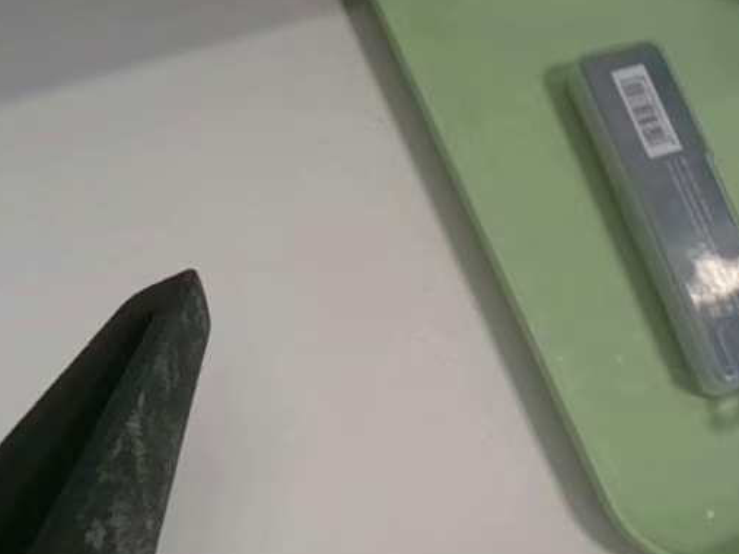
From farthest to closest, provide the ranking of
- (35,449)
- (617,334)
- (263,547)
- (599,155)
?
1. (599,155)
2. (617,334)
3. (263,547)
4. (35,449)

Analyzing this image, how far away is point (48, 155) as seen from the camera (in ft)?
1.029

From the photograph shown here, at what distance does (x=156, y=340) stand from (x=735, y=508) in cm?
23.5

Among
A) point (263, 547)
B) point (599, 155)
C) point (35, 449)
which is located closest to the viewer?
point (35, 449)

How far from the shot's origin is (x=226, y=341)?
296 mm

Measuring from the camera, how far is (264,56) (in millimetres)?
332

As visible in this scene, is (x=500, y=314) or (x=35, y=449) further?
(x=500, y=314)

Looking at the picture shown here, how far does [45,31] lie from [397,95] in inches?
4.61

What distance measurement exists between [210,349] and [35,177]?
0.078 m

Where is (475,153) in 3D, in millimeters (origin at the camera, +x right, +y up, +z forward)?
(37, 42, 323)

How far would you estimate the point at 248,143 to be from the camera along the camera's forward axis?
321 mm

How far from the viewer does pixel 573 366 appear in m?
0.299

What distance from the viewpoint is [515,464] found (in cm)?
28.9

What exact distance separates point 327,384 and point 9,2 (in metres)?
0.167

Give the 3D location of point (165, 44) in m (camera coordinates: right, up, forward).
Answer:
(-0.067, 0.078, 0.331)

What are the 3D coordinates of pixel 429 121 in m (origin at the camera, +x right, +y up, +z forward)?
(0.021, 0.052, 0.319)

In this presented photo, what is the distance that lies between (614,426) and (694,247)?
2.56 inches

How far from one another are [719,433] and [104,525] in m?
0.248

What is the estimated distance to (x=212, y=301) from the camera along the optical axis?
0.985 ft

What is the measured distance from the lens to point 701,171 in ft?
1.019

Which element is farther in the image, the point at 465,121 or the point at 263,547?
the point at 465,121

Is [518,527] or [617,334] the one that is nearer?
[518,527]

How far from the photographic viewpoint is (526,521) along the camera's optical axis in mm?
283
